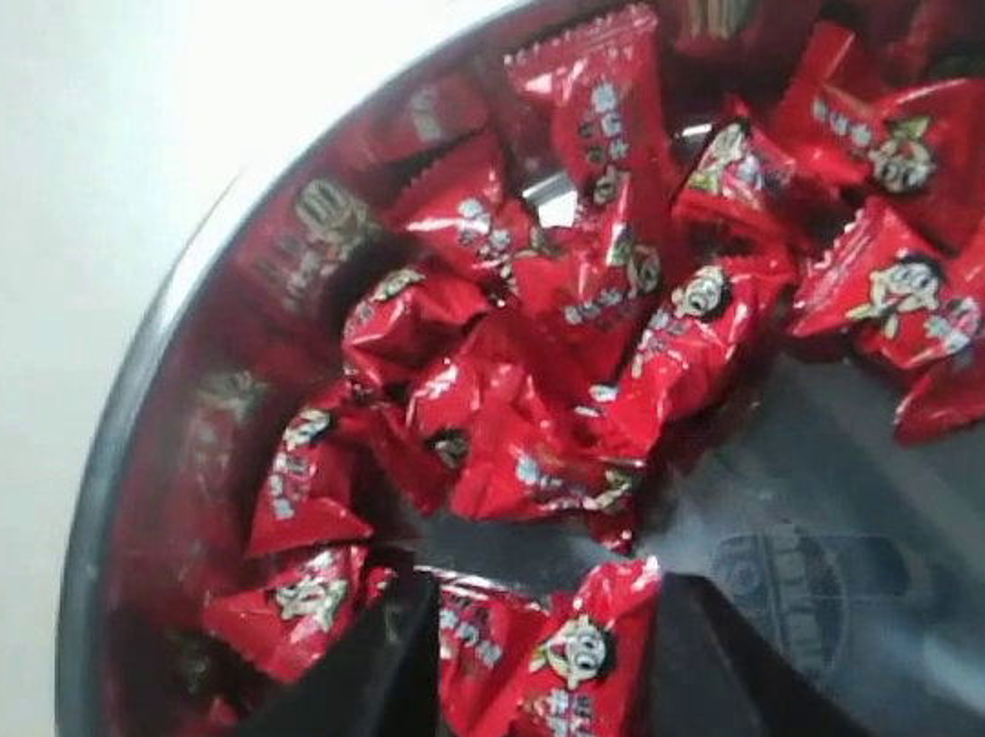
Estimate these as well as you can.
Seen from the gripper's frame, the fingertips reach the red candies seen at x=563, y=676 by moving two millimetres to the right, twenty-five millimetres down and twenty-five millimetres forward.
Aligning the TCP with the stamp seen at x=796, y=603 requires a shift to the right.
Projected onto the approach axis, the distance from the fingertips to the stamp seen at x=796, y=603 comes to thirty-five millimetres.
